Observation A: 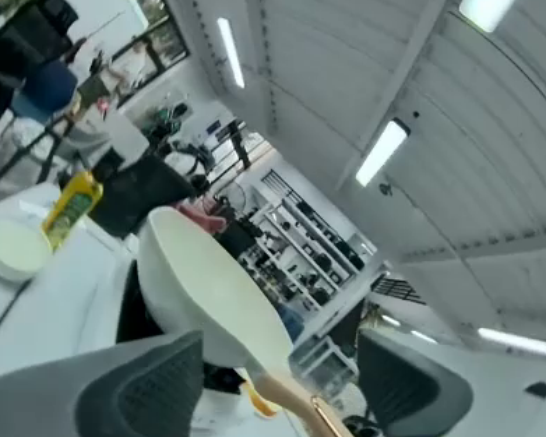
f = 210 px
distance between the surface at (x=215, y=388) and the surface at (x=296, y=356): 3.8 meters
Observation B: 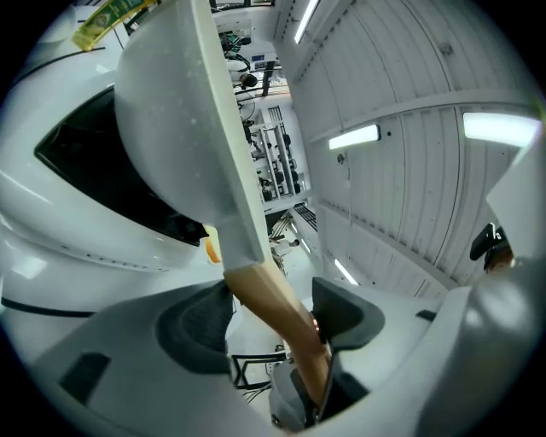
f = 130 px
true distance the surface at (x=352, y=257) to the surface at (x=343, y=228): 0.8 meters
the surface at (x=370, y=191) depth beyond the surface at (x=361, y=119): 0.6 meters
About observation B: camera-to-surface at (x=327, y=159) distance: 2.9 meters
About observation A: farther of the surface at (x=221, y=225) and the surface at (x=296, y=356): the surface at (x=296, y=356)
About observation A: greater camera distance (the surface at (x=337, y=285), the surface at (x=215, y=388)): the surface at (x=337, y=285)
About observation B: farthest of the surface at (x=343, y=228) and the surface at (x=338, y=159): the surface at (x=343, y=228)
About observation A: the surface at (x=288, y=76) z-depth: 2.7 meters
